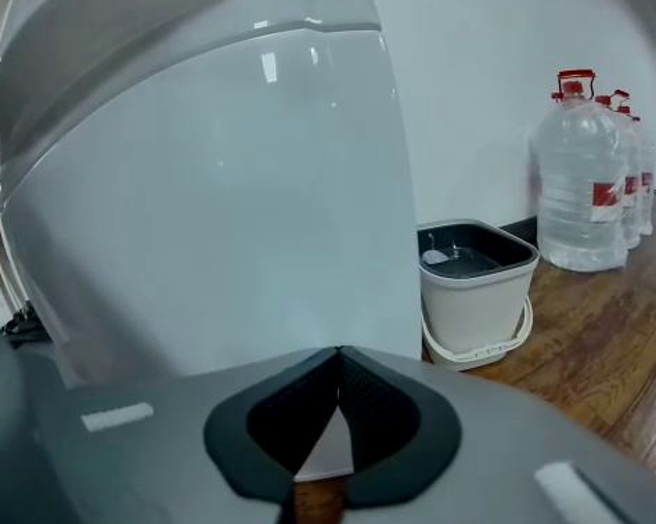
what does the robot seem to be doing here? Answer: it's hard to tell for sure, but it seems to be working close to a big glossy white fixture, maybe cleaning it.
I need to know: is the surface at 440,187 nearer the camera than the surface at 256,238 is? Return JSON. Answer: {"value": false}
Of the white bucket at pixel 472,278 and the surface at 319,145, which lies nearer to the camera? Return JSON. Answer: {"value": "surface at 319,145"}
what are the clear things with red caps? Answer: big plastic water bottles
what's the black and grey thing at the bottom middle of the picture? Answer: the gripper's fingers
